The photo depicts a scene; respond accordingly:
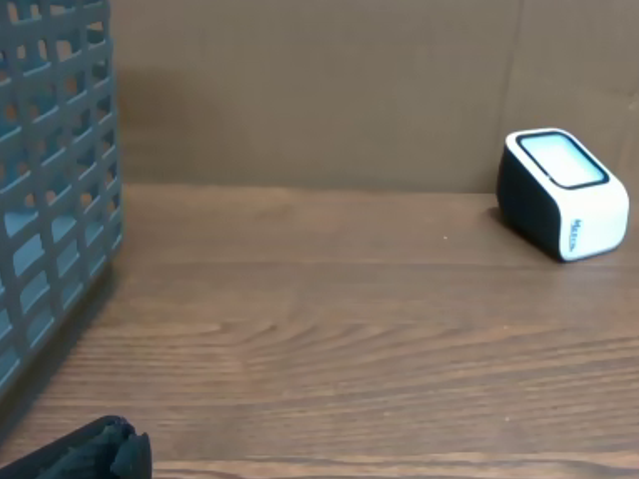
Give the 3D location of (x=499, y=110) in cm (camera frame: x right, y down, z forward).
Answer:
(19.8, -14.1, 57.7)

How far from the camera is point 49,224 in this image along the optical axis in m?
0.32

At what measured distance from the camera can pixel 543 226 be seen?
1.591 feet

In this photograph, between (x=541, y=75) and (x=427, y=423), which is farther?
(x=541, y=75)

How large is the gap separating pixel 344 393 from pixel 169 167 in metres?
0.39

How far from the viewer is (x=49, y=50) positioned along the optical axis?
311 millimetres

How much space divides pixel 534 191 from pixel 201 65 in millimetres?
361

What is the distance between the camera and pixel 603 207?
1.527 feet

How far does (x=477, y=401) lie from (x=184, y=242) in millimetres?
307

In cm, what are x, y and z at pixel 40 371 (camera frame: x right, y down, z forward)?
(-16.7, 8.0, 35.1)

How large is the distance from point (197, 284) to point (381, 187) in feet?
0.86

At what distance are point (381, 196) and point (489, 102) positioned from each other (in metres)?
0.16

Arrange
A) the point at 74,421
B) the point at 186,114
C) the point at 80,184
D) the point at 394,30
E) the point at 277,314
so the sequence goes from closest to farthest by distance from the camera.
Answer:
the point at 74,421
the point at 80,184
the point at 277,314
the point at 394,30
the point at 186,114

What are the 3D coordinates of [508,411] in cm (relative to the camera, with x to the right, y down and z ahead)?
(11.7, 10.7, 32.2)

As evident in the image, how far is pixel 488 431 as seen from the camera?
308 millimetres

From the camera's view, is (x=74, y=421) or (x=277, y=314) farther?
(x=277, y=314)

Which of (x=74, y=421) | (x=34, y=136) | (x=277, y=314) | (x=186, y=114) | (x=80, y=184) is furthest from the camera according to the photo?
(x=186, y=114)

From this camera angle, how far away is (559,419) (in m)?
0.31

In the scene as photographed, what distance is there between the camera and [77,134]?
0.36 metres

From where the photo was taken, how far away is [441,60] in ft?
1.84

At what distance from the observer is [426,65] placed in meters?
0.56

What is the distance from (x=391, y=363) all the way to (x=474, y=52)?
13.95 inches
